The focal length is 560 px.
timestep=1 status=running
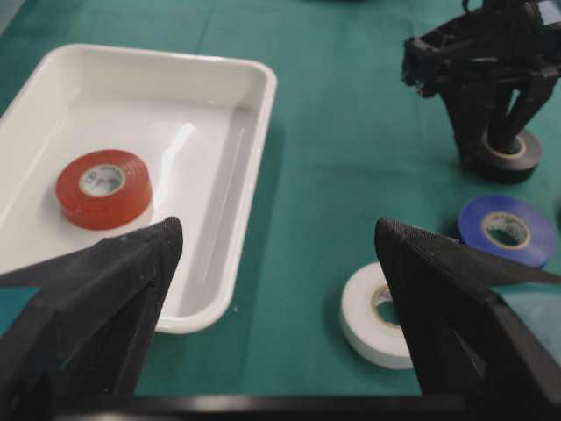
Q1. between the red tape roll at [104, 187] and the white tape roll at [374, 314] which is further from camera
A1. the red tape roll

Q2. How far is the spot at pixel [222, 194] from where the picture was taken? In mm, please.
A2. around 476 mm

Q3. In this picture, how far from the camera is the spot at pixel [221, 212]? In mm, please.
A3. around 463 mm

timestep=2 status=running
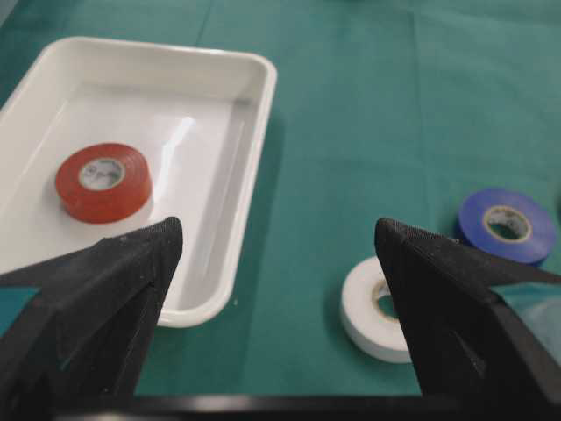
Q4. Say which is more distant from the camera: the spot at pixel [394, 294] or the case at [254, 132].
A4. the case at [254, 132]

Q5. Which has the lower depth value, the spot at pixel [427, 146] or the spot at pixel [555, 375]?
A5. the spot at pixel [555, 375]

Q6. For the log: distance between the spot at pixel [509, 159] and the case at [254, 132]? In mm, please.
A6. around 236 mm

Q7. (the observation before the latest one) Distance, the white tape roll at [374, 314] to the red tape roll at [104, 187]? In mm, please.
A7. around 233 mm

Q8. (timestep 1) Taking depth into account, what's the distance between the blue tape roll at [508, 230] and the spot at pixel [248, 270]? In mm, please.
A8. around 210 mm

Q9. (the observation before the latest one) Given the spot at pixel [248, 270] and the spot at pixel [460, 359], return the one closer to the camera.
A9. the spot at pixel [460, 359]

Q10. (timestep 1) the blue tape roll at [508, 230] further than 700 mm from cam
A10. no

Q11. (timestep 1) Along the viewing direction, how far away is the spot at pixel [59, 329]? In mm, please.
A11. around 95 mm

